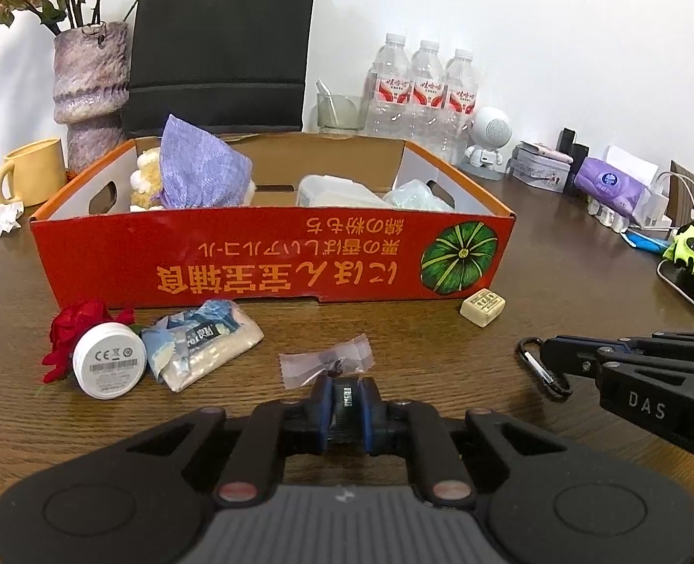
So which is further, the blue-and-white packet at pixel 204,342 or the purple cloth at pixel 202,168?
purple cloth
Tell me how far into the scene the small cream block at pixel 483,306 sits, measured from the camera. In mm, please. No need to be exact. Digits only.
245
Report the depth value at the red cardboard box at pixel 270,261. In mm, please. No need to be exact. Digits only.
217
